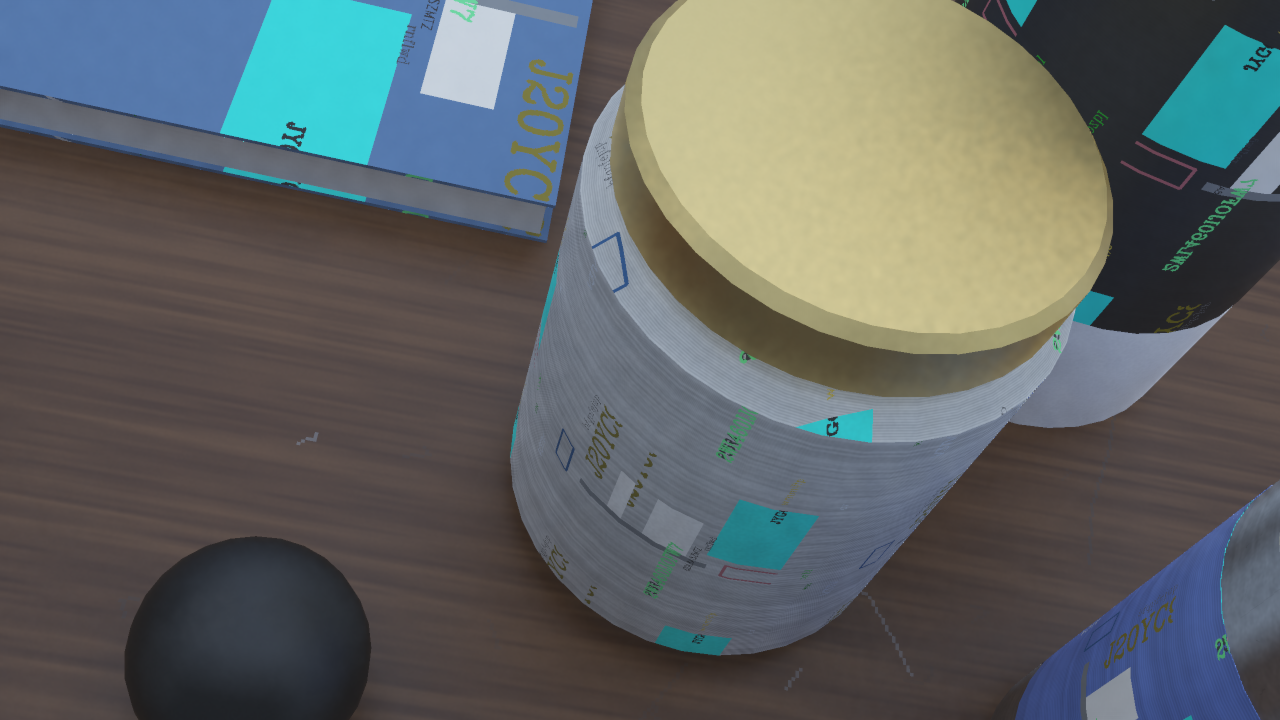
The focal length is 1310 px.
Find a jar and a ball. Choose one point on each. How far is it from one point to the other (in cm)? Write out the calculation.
Jar: at (795, 307), depth ≈ 17.2 cm
Ball: at (248, 637), depth ≈ 20.4 cm
Difference across the image ≈ 9.5 cm
Depth difference = 20.4 - 17.2 = 3.2 cm
Straight-line distance = √(difference across the image² + depth difference²) = √(9.5² + 3.2²) = 10.0 cm
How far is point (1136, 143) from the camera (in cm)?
23.7
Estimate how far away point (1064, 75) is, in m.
0.239
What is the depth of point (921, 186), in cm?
18.8
